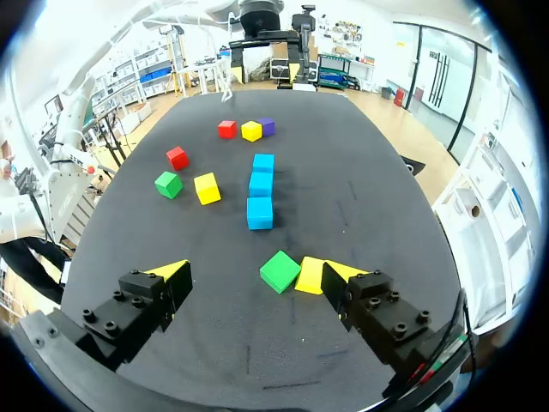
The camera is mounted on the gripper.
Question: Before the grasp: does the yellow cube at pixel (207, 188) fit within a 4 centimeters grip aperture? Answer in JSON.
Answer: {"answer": true}

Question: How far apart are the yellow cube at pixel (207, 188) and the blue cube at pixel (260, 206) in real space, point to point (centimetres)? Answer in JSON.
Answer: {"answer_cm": 8.0}

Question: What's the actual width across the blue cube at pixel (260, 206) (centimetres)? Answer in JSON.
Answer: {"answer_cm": 2.9}

